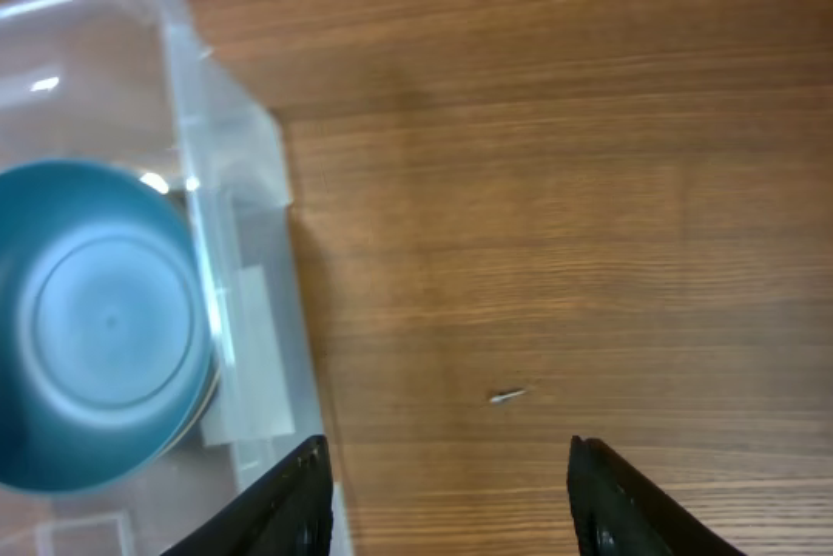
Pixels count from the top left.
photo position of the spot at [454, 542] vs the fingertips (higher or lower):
lower
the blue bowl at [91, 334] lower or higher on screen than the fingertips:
higher
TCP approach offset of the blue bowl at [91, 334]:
23 centimeters
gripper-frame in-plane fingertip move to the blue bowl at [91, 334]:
26 centimeters to the left; 11 centimeters down
